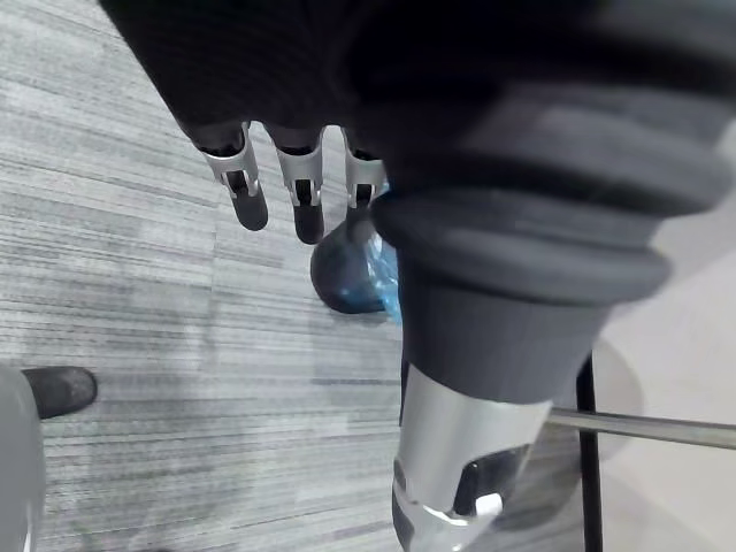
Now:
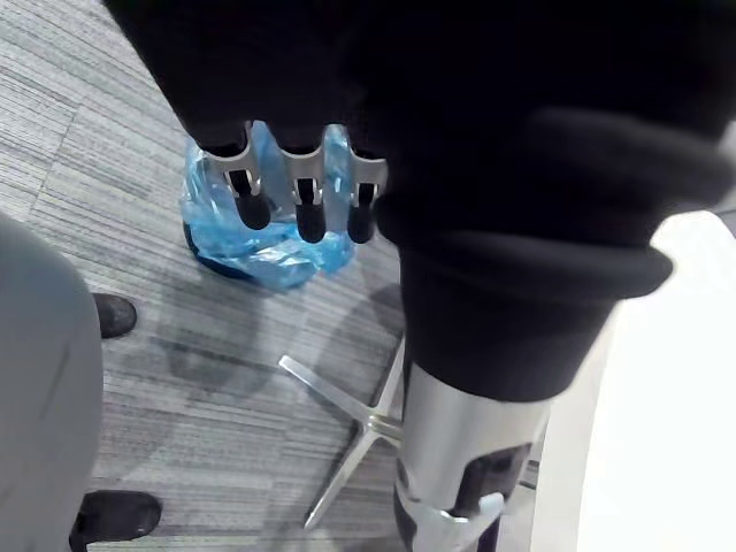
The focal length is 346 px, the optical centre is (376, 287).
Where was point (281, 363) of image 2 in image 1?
hidden
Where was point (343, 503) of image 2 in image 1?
hidden
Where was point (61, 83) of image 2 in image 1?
[200, 188]
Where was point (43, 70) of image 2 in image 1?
[183, 181]
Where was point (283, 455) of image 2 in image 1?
hidden
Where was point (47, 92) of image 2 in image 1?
[193, 200]
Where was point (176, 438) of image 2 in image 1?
[347, 454]
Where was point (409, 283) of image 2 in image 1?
on the gripper
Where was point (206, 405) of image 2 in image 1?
[360, 423]
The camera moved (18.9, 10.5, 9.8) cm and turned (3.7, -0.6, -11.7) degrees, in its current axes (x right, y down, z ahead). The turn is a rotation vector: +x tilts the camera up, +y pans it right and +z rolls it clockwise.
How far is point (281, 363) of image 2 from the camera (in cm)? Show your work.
Match in image 1: hidden, so can't triangulate
Depth ≈ 62.2 cm
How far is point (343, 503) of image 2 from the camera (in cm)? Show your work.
Match in image 1: hidden, so can't triangulate
Depth ≈ 67.8 cm
